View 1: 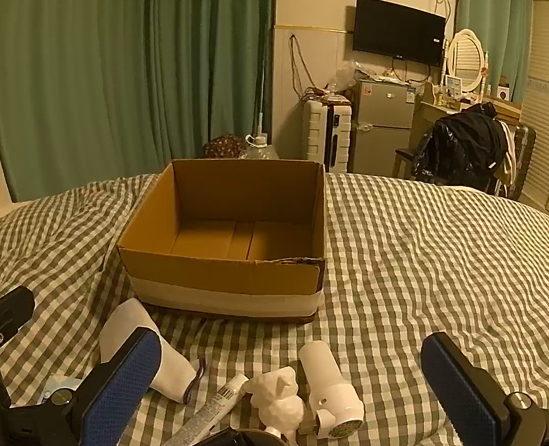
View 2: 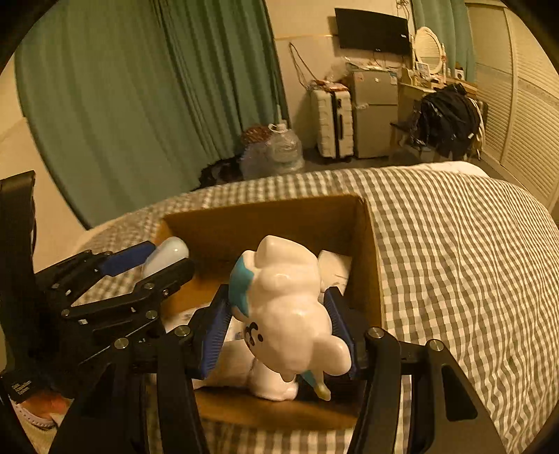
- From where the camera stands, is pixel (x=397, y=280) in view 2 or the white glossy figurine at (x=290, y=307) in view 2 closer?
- Between the white glossy figurine at (x=290, y=307) in view 2 and pixel (x=397, y=280) in view 2, the nearer to the camera turns out to be the white glossy figurine at (x=290, y=307) in view 2.
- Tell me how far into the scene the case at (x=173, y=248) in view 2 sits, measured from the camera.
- The case at (x=173, y=248) in view 2 appears at a camera distance of 6.0 in.
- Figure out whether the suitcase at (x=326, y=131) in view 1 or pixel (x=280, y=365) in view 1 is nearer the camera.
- Checking pixel (x=280, y=365) in view 1 against the suitcase at (x=326, y=131) in view 1, the one with less depth is pixel (x=280, y=365) in view 1.
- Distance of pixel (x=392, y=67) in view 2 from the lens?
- The distance between the camera and pixel (x=392, y=67) in view 2 comes out to 54.8 in.
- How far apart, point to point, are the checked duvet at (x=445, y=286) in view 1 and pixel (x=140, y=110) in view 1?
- A string stretched from the checked duvet at (x=445, y=286) in view 1 to pixel (x=140, y=110) in view 1 would measure 87.8 in.
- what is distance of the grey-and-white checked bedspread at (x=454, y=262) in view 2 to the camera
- The grey-and-white checked bedspread at (x=454, y=262) in view 2 is at a depth of 9.1 in.
